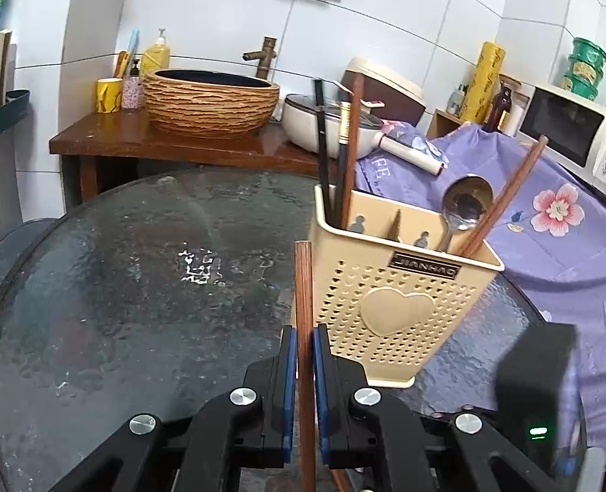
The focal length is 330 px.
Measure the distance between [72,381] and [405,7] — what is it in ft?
4.645

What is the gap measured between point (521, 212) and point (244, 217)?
761 millimetres

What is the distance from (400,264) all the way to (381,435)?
150 mm

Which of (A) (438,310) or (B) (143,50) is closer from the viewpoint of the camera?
(A) (438,310)

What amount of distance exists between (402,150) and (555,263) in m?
0.493

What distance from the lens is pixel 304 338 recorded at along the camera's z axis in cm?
11.8

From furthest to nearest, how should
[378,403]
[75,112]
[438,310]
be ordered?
[75,112]
[438,310]
[378,403]

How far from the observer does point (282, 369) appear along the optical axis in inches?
3.74

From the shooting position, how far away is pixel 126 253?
0.359 meters

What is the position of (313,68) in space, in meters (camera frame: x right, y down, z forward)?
(0.036, -0.652, 1.071)

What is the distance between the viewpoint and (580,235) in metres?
0.598

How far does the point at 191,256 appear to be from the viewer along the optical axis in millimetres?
386

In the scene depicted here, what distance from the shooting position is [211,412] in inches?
2.82

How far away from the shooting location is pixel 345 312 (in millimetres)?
228

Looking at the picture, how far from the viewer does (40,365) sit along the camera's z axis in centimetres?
20.4

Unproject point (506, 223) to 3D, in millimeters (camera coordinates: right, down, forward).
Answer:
(553, -63, 764)

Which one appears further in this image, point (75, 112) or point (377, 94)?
point (377, 94)

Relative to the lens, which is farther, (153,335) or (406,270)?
(153,335)

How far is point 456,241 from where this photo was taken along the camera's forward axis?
0.258 m

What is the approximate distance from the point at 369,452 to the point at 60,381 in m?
0.268

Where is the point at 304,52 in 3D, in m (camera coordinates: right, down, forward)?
(0.003, -0.699, 1.029)

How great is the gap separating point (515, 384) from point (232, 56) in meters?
1.192

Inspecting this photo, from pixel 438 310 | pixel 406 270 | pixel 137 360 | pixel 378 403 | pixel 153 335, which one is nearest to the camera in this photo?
pixel 378 403
